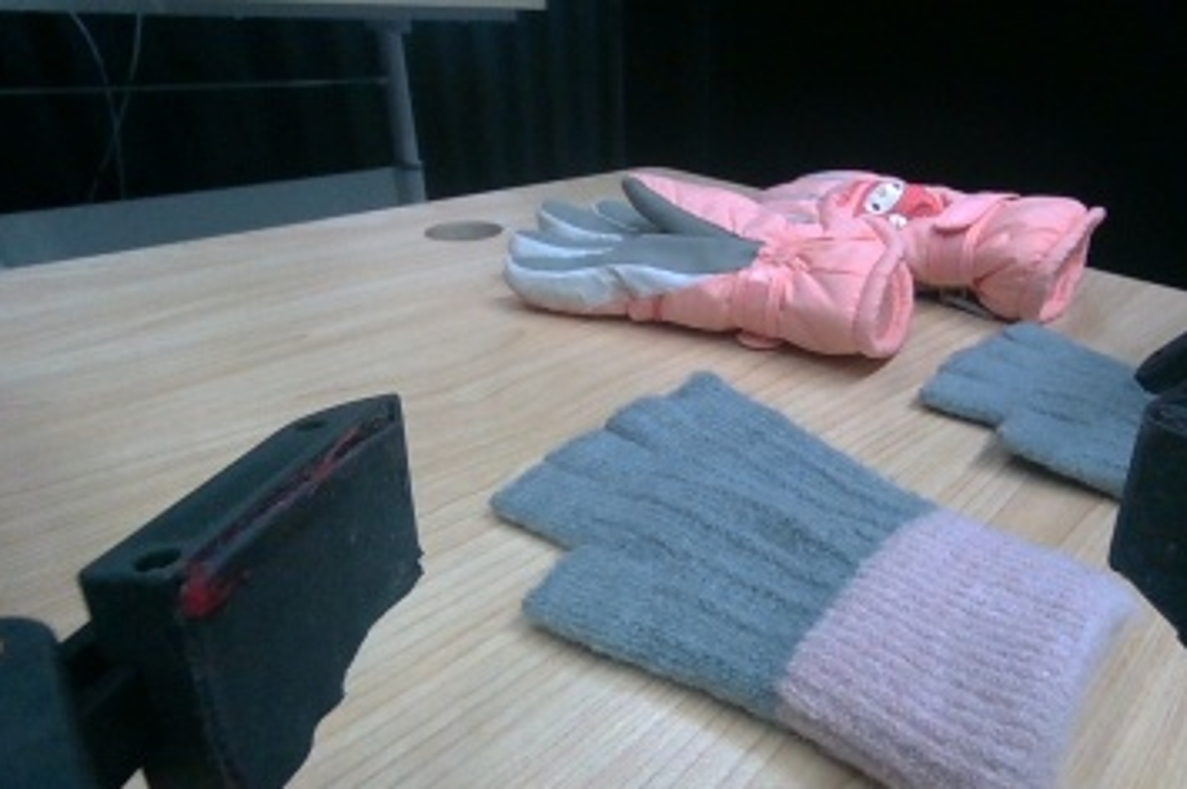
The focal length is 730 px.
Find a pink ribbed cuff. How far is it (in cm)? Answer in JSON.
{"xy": [944, 663], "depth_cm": 14.7}
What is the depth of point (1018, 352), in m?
0.309
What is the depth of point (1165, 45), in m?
0.565
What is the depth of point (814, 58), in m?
0.808
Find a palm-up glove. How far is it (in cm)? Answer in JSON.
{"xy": [760, 576], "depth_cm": 17.9}
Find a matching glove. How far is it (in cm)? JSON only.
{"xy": [1028, 382], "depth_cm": 28.4}
